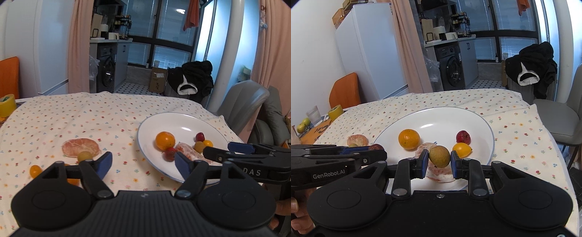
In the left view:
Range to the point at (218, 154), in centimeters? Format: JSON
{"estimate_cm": 15.8}

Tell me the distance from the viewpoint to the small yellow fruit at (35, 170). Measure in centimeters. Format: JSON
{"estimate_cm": 15.7}

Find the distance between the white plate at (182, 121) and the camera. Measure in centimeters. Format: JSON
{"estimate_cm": 33.1}

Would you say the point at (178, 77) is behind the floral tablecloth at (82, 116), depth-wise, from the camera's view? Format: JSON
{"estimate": true}

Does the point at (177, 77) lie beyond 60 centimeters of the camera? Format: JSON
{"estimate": true}

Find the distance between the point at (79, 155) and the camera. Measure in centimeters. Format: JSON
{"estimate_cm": 20.6}

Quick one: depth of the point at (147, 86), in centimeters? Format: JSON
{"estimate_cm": 270.5}

